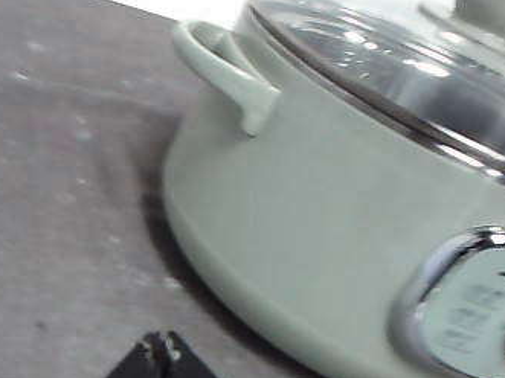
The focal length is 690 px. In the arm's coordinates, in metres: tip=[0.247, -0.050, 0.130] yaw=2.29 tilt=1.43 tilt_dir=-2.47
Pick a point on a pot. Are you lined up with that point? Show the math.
Pot: at (347, 230)
Spot straight below the gripper: below the image
Gap right in the image ≈ 0.096 m
Gap up in the image ≈ 0.152 m
Image right, in the arm's axes = (cos(yaw), sin(yaw)) = (cos(2.29), sin(2.29)) = (-0.659, 0.752)
Image up, in the arm's axes = (-sin(yaw), cos(yaw)) = (-0.752, -0.659)
Move = gap right × image right + gap up × image up = 0.096 × (-0.659, 0.752) + 0.152 × (-0.752, -0.659) = (-0.178, -0.028) m
Goal = tip + move = (0.247, -0.050) + (-0.178, -0.028) = (0.069, -0.078) m
Distance to move = √((-0.178)² + (-0.028)²) = 0.180 m
Lined up (within 0.02 m)? 0.180 ≥ 0.02, so no
